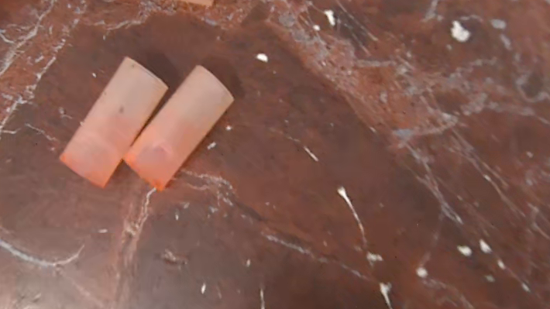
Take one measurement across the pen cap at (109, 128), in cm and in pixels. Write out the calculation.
True span: about 3.5 cm
Opposite edges: (79, 174), (148, 71)
Span in the image = sqrt((148 - 79)^2 + (174 - 71)^2) = 124 px
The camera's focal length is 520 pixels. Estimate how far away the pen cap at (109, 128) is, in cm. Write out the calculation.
Distance from the camera = focal length * true span / span in the image = 520 * 3.5 / 124 = 14.7 cm
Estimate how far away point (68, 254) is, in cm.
16.5
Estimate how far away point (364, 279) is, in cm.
16.0
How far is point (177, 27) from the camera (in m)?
0.18
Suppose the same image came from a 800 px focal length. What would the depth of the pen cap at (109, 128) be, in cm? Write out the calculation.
Distance from the camera = focal length * true span / span in the image = 800 * 3.5 / 124 = 22.6 cm
